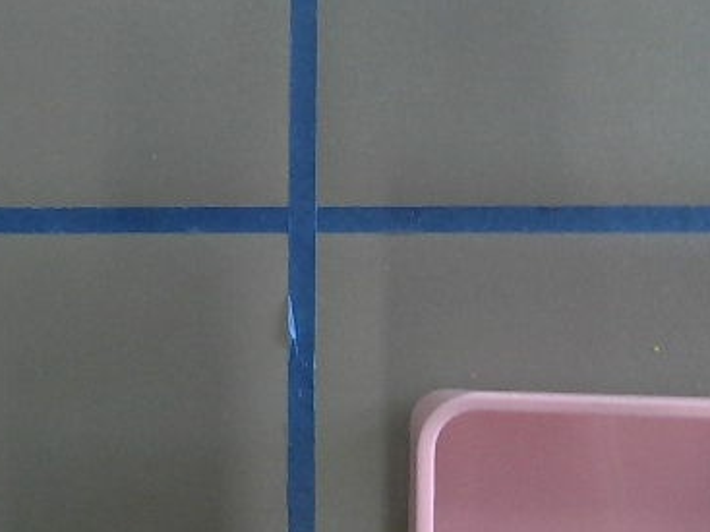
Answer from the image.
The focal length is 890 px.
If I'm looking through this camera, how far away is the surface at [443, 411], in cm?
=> Approx. 22.8 centimeters
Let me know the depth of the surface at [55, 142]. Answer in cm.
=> Approx. 32.8 centimeters
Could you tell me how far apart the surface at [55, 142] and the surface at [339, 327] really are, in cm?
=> Approx. 12.8 centimeters
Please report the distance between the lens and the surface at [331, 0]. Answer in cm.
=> Approx. 33.4 centimeters
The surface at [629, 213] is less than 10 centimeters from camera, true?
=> No
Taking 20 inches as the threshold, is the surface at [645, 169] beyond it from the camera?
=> No
